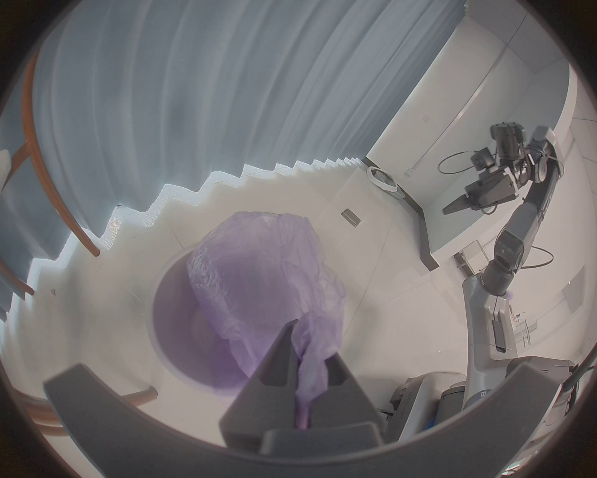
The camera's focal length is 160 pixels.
point [357, 132] distance from lens (meters): 1.164
point [349, 317] distance from lens (meters): 0.569
point [182, 197] distance from lens (meters): 0.535
point [384, 204] distance from lens (meters): 1.343
point [303, 179] distance from lens (meters): 1.002
